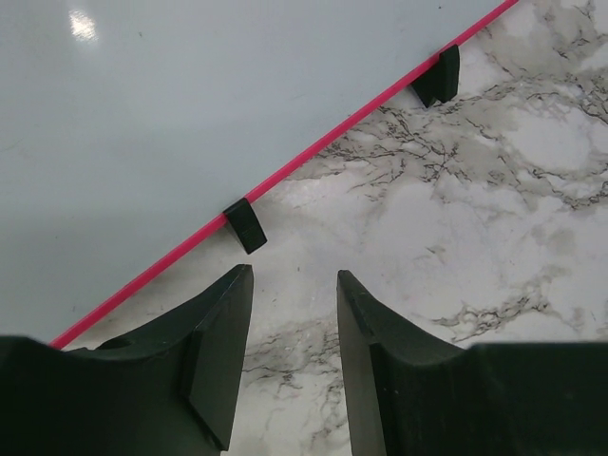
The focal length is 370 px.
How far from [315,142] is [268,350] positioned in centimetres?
12.6

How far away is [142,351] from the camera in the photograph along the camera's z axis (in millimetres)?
67

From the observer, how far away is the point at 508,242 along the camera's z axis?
0.892 ft

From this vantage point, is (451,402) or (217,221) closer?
(451,402)

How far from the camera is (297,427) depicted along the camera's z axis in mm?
233

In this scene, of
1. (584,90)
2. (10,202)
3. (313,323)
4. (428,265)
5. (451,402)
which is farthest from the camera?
(584,90)

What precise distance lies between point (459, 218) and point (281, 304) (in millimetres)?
137

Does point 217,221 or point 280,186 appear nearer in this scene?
point 217,221

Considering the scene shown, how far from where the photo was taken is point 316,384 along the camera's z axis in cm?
23.6

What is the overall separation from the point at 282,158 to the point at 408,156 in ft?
0.319

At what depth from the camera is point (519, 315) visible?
27.6 cm

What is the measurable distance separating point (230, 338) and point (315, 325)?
0.443ft

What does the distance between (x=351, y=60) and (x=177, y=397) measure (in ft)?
0.587

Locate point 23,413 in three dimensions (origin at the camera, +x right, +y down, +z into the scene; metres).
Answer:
(-0.028, 0.018, 0.036)

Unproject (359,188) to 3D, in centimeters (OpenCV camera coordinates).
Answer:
(3.4, -2.8, 23.9)

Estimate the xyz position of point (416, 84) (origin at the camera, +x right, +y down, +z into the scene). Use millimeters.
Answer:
(72, -97, 241)

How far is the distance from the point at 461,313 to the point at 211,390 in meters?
0.221

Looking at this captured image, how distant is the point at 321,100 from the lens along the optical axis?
192 mm

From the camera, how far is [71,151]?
0.184 m

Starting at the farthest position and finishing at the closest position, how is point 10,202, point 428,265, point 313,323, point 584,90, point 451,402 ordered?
point 584,90
point 428,265
point 313,323
point 10,202
point 451,402

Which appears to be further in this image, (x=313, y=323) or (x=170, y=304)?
(x=313, y=323)

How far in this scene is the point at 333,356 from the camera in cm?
23.8

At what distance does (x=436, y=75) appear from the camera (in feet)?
0.732
